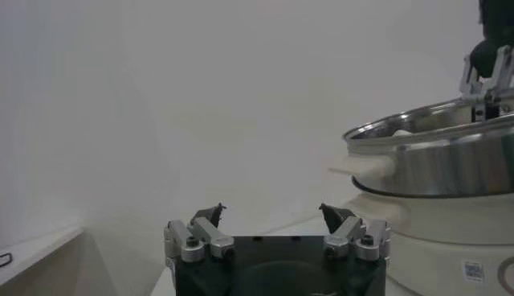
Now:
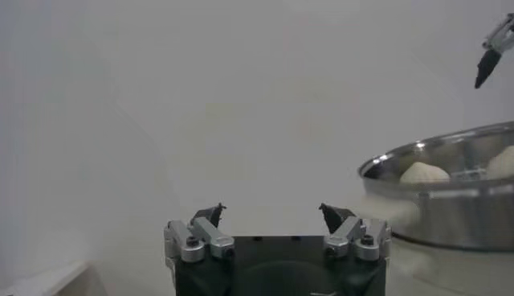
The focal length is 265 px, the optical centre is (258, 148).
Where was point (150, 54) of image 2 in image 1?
[145, 22]
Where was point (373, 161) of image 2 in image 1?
[358, 129]
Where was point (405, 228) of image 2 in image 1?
[381, 181]
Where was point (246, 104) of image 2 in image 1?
[240, 76]
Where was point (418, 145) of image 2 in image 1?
[402, 116]
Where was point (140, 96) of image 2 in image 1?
[135, 64]
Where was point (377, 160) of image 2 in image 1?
[362, 129]
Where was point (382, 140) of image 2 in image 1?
[371, 117]
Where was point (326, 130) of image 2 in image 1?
[317, 105]
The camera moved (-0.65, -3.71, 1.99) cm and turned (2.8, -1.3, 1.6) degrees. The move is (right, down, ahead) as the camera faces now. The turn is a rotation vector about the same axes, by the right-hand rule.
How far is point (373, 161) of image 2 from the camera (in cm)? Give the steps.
Same point in image 1: (358, 129)
Lens distortion: small
Without the rotation = (358, 129) rotated by (-2.8, 1.3, -1.6) degrees = (364, 139)
Disparity in y = 139 - 161 = -22 px
Pixels from centre = 139 - 148 = -9 px
Depth = (focal length * move down - pixels from centre * move ahead) / disparity = (265 * (-3.71) - (-9) * 1.99) / (-22) = (-983.15 - (-17.91)) / (-22) = -965.24 / (-22) = 43.9 cm
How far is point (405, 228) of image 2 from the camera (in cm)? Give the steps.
Same point in image 1: (381, 181)
Lens distortion: small
Without the rotation = (381, 181) rotated by (-2.8, 1.3, -1.6) degrees = (390, 191)
Disparity in y = 191 - 228 = -37 px
Pixels from centre = 191 - 148 = 43 px
Depth = (focal length * move down - pixels from centre * move ahead) / disparity = (265 * (-3.71) - 43 * 1.99) / (-37) = (-983.15 - 85.57) / (-37) = -1068.72 / (-37) = 28.9 cm
